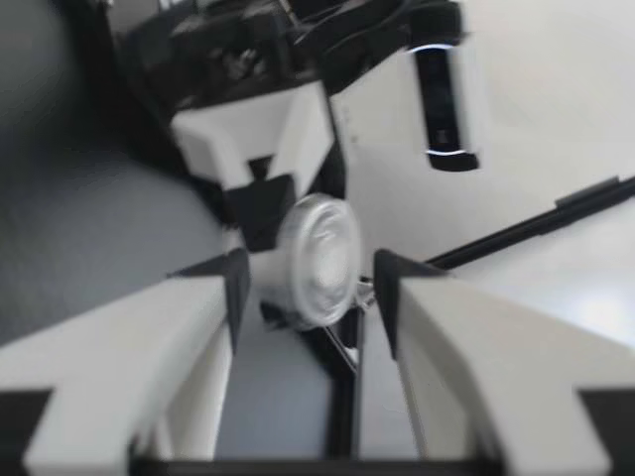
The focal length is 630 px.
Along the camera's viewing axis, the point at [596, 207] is 31.4 in out.
